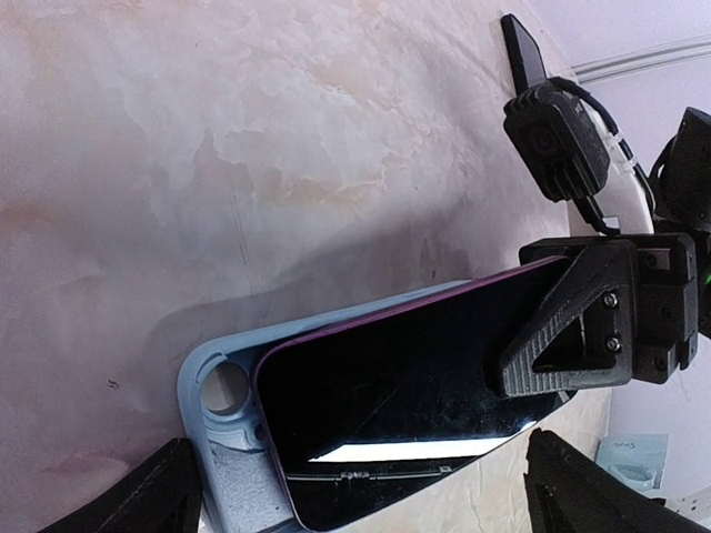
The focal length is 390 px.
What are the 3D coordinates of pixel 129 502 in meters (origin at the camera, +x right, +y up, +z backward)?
(-0.047, -0.049, -0.062)

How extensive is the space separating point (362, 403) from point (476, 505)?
156 millimetres

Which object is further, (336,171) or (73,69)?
(336,171)

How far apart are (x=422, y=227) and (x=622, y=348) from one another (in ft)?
0.362

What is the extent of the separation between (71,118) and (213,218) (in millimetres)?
52

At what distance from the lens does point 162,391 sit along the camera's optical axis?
9.5 cm

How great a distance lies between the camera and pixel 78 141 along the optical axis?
0.082 m

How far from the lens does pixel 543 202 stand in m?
0.319

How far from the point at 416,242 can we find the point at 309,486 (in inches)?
4.46

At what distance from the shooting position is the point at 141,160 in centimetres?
9.5

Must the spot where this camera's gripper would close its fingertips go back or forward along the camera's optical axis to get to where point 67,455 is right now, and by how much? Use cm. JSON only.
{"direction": "back", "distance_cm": 2.1}

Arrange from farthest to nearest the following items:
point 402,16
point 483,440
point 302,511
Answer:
point 402,16 > point 483,440 > point 302,511

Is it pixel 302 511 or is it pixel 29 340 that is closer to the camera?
pixel 29 340

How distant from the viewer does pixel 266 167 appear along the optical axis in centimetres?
12.5

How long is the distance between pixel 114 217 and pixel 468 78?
0.234 m

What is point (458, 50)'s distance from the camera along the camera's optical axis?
234 mm

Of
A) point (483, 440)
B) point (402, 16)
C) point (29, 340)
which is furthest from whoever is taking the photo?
point (402, 16)

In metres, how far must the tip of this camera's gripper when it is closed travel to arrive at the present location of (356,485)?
0.029

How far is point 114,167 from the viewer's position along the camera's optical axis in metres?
0.090

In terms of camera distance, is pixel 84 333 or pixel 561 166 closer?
pixel 84 333

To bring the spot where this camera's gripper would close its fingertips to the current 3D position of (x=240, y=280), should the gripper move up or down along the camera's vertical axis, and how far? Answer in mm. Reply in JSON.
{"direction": "up", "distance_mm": 47}

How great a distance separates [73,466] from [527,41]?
455 mm

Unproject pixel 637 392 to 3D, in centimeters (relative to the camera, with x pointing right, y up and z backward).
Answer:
(51.6, -23.0, -56.9)

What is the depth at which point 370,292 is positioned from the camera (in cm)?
15.4

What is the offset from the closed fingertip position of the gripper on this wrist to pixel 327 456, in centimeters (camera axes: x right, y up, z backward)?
(-1.0, -0.8, -1.7)

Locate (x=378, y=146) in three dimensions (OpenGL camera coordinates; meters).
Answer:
(0.009, 0.053, -0.165)

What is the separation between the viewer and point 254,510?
0.105 m
